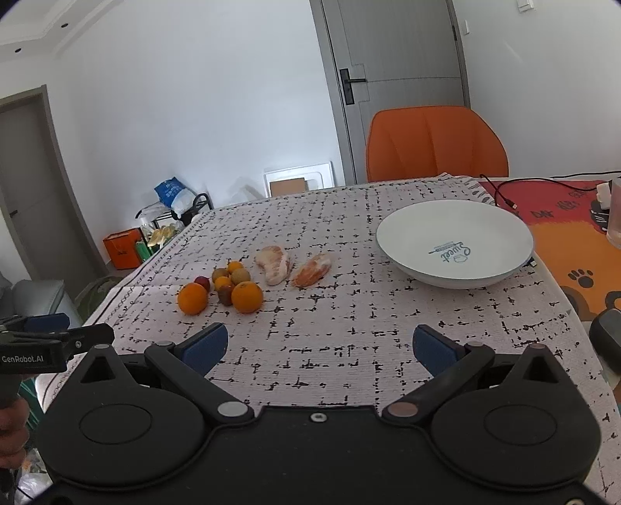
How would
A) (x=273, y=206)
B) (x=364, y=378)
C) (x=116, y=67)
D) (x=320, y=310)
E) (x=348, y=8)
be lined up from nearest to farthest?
(x=364, y=378), (x=320, y=310), (x=273, y=206), (x=348, y=8), (x=116, y=67)

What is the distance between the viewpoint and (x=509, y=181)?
0.557 meters

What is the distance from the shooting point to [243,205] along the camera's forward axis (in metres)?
0.719

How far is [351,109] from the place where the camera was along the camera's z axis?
5.371 ft

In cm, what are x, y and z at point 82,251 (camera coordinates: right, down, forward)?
(-232.4, -5.9, 213.3)

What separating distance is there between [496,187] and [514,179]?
81mm

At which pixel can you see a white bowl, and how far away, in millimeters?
[455,243], 373 millimeters

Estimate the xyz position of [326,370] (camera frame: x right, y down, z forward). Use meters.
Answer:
(0.006, 0.101, 0.247)

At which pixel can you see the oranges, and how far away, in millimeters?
[192, 298], 346 millimeters

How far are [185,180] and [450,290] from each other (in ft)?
7.139

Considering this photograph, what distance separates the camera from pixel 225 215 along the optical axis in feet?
2.225

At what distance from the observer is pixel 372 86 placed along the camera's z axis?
5.068 ft

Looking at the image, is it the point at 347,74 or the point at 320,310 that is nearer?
the point at 320,310

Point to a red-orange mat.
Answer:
(575, 233)

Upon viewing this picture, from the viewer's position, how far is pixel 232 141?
1840 millimetres

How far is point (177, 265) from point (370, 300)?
0.353 m

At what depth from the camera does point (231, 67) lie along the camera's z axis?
1559 millimetres

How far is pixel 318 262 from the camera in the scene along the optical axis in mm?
374

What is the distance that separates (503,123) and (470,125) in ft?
2.035

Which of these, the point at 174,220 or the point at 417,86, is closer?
the point at 417,86
